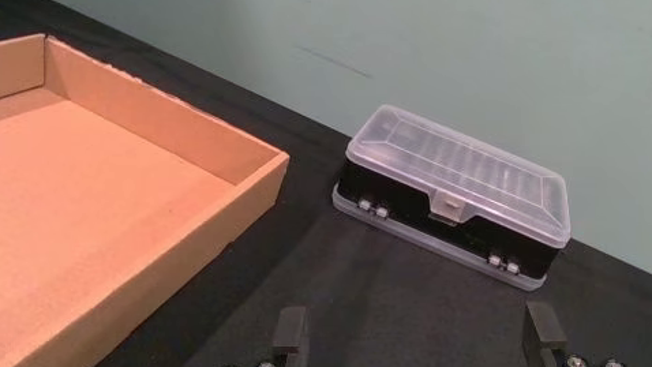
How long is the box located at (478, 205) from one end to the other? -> approximately 15.1 cm
